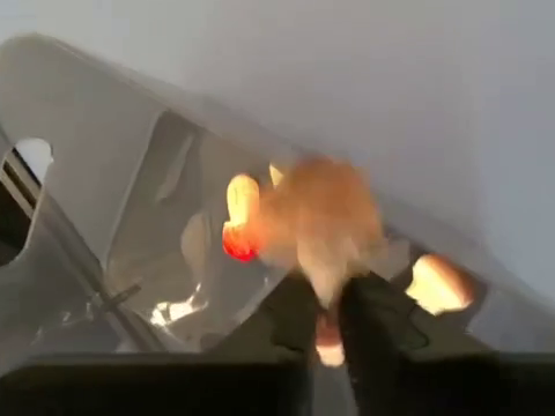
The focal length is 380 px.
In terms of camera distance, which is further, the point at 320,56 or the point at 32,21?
the point at 32,21

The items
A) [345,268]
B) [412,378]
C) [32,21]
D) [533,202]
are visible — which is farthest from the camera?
[32,21]

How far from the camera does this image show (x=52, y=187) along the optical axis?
227 mm

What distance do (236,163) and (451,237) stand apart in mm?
107

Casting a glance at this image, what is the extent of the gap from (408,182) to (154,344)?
17.2 cm

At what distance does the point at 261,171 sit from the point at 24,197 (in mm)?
156

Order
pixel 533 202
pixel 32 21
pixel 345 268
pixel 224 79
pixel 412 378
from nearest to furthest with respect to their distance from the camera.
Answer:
pixel 412 378, pixel 345 268, pixel 533 202, pixel 224 79, pixel 32 21

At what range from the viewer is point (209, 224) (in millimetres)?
199

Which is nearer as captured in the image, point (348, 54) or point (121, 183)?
point (348, 54)

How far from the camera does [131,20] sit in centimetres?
19.1

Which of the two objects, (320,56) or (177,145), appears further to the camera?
(177,145)

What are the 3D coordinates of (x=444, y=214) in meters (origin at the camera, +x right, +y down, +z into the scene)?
(0.074, 0.003, 0.162)

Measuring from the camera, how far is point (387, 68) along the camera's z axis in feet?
0.518

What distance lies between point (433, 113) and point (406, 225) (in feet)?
0.165

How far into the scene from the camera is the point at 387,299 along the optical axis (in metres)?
0.074

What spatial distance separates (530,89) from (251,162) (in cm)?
12.3

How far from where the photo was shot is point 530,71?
0.142m

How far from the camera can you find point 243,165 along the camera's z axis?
18.7 centimetres

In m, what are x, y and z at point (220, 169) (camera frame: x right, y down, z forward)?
(-0.028, -0.020, 0.191)

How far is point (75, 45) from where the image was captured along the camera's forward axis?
8.02 inches

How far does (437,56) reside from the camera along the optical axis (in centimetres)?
15.1

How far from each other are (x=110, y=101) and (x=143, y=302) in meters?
0.114

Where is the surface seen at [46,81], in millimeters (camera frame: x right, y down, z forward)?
(-128, -71, 214)
